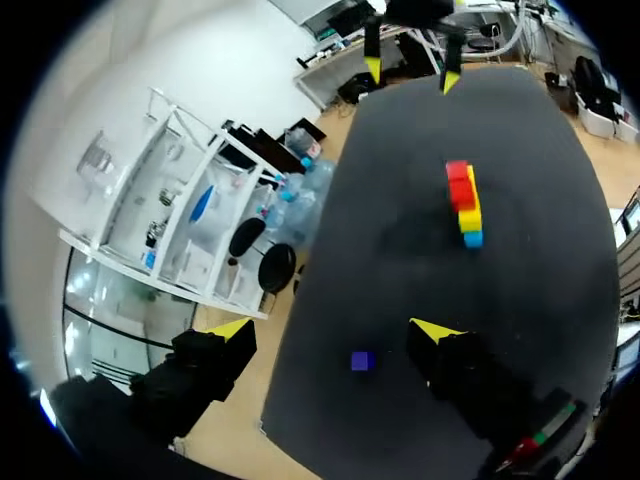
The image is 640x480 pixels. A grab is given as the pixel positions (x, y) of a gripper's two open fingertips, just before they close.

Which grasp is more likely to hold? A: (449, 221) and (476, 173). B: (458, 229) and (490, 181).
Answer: A

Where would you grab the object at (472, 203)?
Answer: [[444, 200], [484, 195]]

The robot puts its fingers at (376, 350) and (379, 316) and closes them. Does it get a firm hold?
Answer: No

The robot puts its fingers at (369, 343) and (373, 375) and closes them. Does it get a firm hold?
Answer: Yes

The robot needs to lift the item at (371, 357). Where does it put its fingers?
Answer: [[359, 342], [364, 378]]

